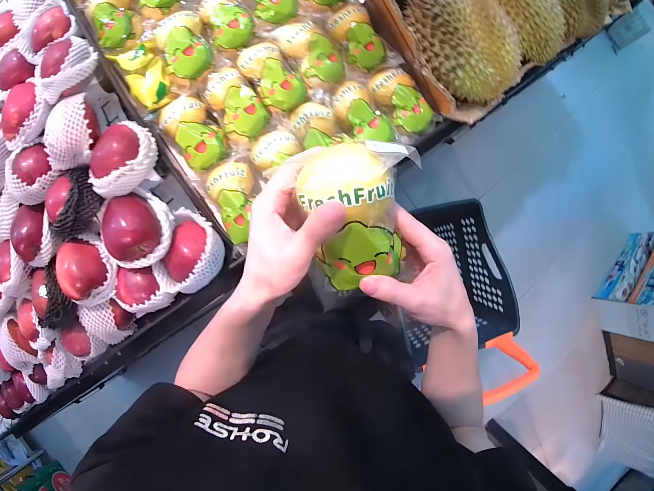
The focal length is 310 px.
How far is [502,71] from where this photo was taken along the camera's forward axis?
36.8 cm

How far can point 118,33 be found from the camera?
281mm

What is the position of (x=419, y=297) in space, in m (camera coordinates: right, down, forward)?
(0.080, 0.045, 0.257)

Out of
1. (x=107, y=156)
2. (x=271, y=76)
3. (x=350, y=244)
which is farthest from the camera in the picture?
(x=271, y=76)

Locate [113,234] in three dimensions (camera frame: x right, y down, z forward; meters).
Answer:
(-0.271, -0.011, 0.328)

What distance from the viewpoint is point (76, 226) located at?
32.6 cm

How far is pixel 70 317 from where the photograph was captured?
0.354 metres

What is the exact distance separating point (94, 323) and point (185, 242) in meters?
0.209

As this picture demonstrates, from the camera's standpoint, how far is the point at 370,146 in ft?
0.675

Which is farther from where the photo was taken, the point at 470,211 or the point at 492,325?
the point at 470,211

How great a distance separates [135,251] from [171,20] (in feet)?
1.090

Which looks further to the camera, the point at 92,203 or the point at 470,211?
the point at 470,211

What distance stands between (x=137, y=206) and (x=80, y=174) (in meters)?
0.100

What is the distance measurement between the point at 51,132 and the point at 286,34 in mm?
364

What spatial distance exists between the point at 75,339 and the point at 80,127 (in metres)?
0.333

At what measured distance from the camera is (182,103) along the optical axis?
37.3 cm

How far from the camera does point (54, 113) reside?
260 millimetres

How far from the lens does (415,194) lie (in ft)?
4.398

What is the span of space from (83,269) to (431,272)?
42.6cm

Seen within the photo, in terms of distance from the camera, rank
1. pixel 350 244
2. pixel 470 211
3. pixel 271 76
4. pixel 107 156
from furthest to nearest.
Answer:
pixel 470 211, pixel 271 76, pixel 107 156, pixel 350 244

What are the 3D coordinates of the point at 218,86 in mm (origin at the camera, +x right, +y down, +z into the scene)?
(-154, -227, 381)

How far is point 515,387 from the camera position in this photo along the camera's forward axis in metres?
0.604

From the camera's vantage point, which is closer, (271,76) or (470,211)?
(271,76)
